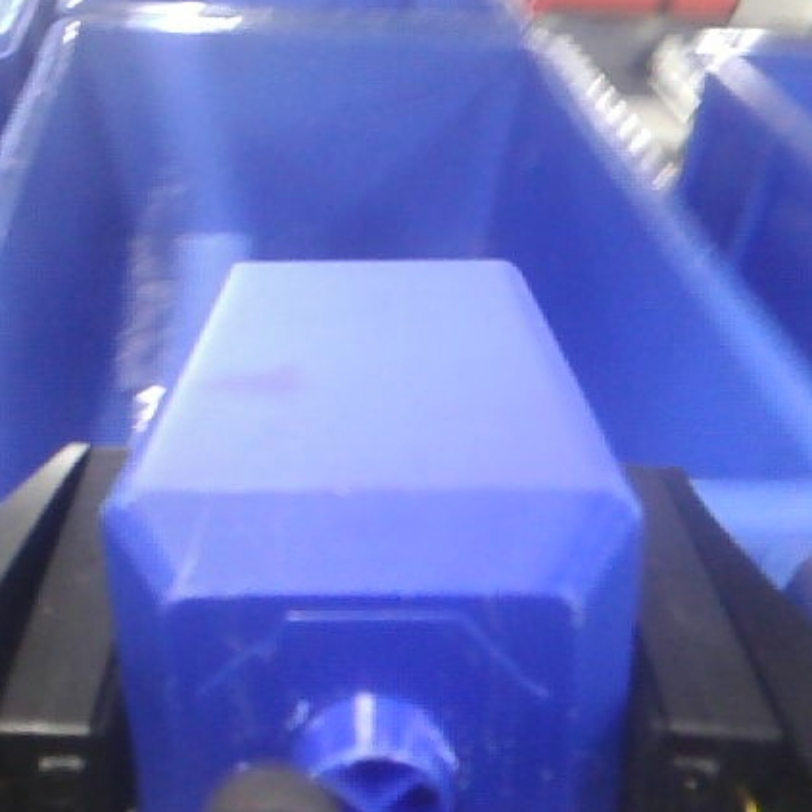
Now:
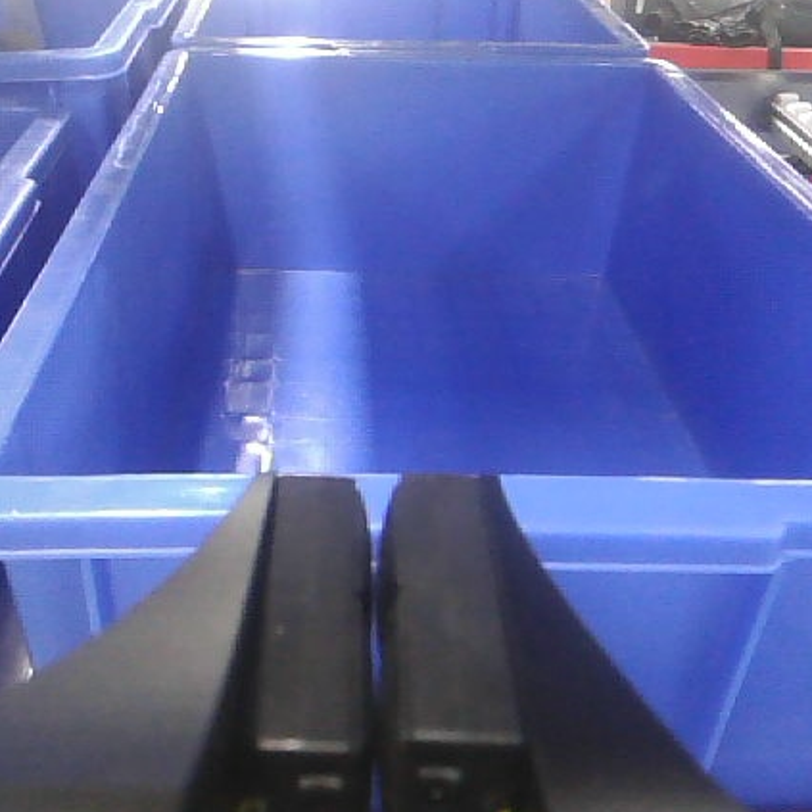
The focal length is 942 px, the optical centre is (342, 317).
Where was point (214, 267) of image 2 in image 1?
[109, 237]
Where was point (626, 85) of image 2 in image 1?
[501, 66]
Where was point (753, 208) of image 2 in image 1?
[607, 199]
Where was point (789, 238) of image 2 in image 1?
[635, 233]
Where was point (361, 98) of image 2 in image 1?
[252, 72]
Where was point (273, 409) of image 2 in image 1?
[163, 386]
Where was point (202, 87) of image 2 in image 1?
[92, 62]
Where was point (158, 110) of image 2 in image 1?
[48, 93]
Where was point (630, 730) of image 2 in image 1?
on the gripper
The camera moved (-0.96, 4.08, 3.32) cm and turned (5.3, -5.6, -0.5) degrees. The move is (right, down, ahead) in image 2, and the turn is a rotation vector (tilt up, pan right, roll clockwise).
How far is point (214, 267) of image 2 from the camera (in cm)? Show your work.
Match in image 1: (109, 237)
Lens distortion: small
With the camera's turn undone = (109, 237) rotated by (-5.3, 5.6, 0.5) degrees = (206, 323)
Disparity in y = 323 - 267 = 56 px
Pixels from centre = 323 - 317 = 6 px
Depth = (focal length · move down - pixels from centre · move ahead) / disparity = (942 · 4.08 - 6 · 3.32) / 56 = (3843.36 - 19.92) / 56 = 3823.44 / 56 = 68.3 cm
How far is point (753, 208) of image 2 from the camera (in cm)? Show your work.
Match in image 1: (607, 199)
Lens distortion: small
With the camera's turn undone = (607, 199) rotated by (-5.3, 5.6, 0.5) degrees = (708, 287)
Disparity in y = 287 - 208 = 79 px
Pixels from centre = 287 - 317 = -30 px
Depth = (focal length · move down - pixels from centre · move ahead) / disparity = (942 · 4.08 - (-30) · 3.32) / 79 = (3843.36 - (-99.6)) / 79 = 3942.96 / 79 = 49.9 cm
